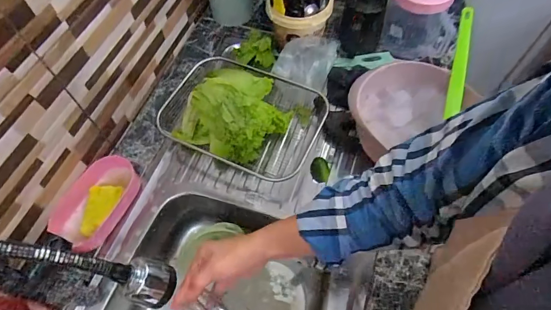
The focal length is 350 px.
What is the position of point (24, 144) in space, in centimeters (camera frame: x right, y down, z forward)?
(-35.1, -1.4, 48.8)

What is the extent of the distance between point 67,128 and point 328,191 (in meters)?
0.418

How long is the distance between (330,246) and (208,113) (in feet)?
1.048

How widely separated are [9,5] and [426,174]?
0.513 m

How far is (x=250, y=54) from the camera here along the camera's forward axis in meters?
0.777

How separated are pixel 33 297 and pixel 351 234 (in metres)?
0.475

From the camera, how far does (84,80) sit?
0.556 metres

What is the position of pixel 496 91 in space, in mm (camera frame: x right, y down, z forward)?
(711, -206, 1146)

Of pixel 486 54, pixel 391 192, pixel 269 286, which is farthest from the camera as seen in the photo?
pixel 486 54

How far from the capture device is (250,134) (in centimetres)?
60.7

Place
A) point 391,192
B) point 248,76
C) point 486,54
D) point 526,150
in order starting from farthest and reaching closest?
point 486,54, point 248,76, point 391,192, point 526,150

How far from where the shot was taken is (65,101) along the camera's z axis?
531 millimetres

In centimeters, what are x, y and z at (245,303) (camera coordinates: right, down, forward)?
(-4.8, 23.7, 56.7)

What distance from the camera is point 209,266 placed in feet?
1.397

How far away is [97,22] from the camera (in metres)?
0.554

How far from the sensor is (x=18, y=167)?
49.1 cm

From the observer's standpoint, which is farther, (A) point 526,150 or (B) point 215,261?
(B) point 215,261

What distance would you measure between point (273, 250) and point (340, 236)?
3.37 inches

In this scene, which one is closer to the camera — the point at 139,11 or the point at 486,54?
the point at 139,11

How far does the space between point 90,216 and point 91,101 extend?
0.194 m

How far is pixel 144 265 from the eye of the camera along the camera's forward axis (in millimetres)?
389

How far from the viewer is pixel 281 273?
603mm

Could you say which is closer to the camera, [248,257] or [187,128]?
[248,257]
